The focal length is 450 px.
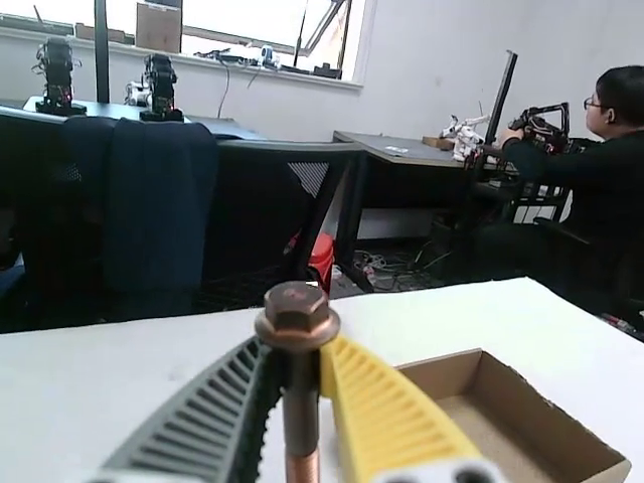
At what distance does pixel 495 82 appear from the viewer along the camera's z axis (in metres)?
3.028

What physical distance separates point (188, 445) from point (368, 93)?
2.820 m

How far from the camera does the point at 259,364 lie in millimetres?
106

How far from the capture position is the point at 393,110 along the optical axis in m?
2.828

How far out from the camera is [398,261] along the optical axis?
105.64 inches

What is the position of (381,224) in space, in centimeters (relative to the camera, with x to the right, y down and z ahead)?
(35.5, -12.4, 279.2)

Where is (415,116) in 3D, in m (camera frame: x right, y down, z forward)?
(0.579, -0.822, 2.900)

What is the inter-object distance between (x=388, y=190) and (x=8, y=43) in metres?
1.942

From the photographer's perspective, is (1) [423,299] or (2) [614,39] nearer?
(1) [423,299]

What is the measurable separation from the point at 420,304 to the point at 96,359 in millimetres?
526

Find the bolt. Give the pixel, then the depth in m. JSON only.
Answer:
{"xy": [298, 424], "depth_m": 0.128}

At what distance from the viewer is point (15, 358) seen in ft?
1.676

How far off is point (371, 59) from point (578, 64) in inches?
51.71

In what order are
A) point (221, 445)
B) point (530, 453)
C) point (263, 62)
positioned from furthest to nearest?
point (263, 62), point (530, 453), point (221, 445)

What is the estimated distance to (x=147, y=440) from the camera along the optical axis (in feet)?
0.271

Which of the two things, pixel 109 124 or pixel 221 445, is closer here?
pixel 221 445

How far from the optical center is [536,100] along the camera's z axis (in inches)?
119.21

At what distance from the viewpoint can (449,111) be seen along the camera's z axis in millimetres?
2977
